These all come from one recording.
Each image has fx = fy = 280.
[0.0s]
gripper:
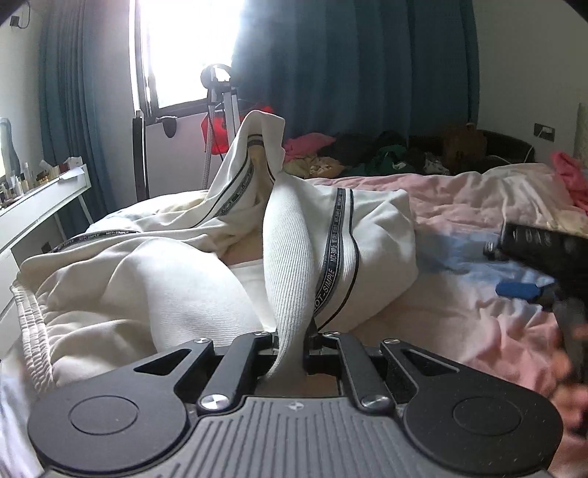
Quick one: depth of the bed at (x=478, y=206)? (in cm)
Roughly 54cm from the viewpoint.
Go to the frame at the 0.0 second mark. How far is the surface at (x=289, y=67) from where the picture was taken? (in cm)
Maybe 136cm.
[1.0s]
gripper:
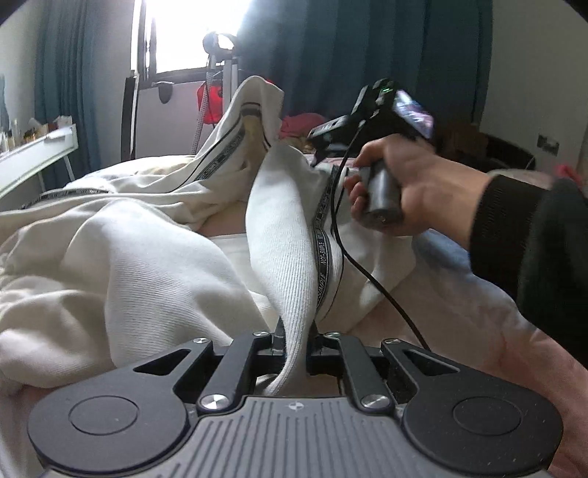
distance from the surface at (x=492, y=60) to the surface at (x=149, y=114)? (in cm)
Approximately 238cm.
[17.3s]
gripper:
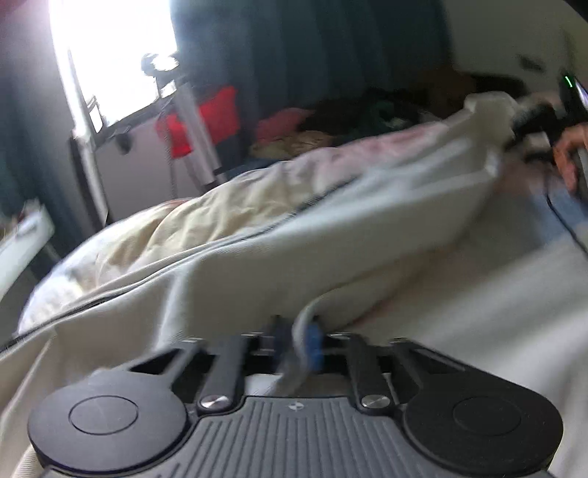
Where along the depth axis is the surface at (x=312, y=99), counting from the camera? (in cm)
I'd say 132cm.
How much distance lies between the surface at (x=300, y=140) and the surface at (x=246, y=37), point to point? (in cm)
Roughly 73cm in a straight line.
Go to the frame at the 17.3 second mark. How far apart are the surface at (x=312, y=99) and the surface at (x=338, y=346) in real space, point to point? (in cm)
Just about 150cm.
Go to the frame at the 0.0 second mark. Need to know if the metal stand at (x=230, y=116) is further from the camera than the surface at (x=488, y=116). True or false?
false
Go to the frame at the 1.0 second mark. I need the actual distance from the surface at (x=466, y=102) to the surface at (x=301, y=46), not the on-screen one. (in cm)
Close to 118cm.
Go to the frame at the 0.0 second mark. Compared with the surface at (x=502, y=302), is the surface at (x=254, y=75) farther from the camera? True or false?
true
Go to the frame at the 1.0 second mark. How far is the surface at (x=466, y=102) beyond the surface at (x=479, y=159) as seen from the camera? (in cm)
Approximately 26cm.
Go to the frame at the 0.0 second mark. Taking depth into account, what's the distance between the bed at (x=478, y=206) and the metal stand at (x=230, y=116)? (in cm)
Straight line: 98cm.
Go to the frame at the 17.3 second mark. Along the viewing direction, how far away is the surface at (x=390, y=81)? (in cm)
132cm from the camera.
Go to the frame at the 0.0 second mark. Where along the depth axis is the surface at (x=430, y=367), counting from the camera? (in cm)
Roughly 8cm.
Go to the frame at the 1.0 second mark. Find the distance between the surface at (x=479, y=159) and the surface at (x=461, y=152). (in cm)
My estimate is 15cm.
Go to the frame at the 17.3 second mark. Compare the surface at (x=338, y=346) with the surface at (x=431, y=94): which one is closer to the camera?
That's the surface at (x=338, y=346).
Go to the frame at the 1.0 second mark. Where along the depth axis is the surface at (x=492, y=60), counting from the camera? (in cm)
Roughly 119cm.
